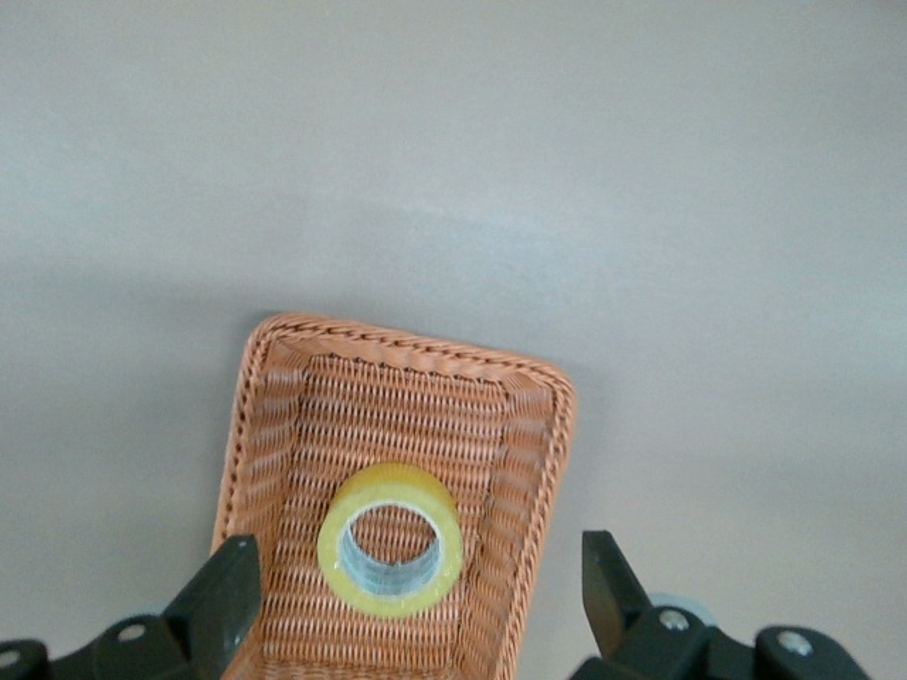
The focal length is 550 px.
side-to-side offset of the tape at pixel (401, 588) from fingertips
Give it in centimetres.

3.1 to the left

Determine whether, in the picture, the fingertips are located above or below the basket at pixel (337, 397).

below

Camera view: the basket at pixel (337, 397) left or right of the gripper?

left

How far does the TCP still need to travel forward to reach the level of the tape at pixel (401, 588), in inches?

10.0

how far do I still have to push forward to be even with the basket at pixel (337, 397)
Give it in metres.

0.281

